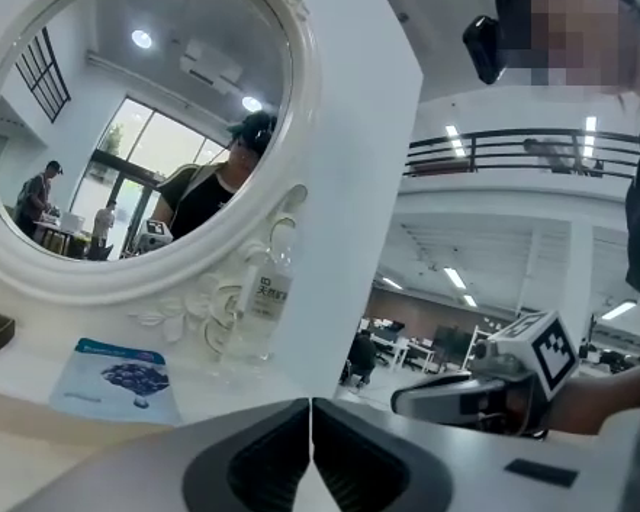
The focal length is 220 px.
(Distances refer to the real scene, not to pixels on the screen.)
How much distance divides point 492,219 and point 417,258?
1.849 metres

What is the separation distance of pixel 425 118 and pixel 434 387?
490.5 centimetres

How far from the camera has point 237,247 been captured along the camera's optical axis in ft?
1.019

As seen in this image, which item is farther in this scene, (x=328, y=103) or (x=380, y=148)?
(x=380, y=148)

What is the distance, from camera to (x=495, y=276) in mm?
3346

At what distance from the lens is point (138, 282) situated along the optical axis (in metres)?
0.217

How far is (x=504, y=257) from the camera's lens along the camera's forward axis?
279.0 centimetres

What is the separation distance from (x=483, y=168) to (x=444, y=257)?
1.657m

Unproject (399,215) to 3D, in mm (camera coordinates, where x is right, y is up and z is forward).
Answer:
(1059, 558, 2880)

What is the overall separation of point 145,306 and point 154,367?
0.079 metres

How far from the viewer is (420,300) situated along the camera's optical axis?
15.338ft

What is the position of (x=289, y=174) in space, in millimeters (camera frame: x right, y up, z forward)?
(-48, 133, 352)

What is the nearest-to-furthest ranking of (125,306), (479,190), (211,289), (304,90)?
(125,306), (211,289), (304,90), (479,190)

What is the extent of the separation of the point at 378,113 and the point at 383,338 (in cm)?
488.1

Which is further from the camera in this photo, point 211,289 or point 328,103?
point 328,103

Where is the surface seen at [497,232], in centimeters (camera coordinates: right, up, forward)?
(217.7, 35.6, 235.0)

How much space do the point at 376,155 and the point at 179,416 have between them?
677mm

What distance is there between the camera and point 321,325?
0.501 metres

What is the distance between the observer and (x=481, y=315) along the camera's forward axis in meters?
4.020

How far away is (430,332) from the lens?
14.644ft

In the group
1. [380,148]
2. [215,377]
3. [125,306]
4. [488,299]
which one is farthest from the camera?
[488,299]

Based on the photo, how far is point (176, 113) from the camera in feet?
0.932
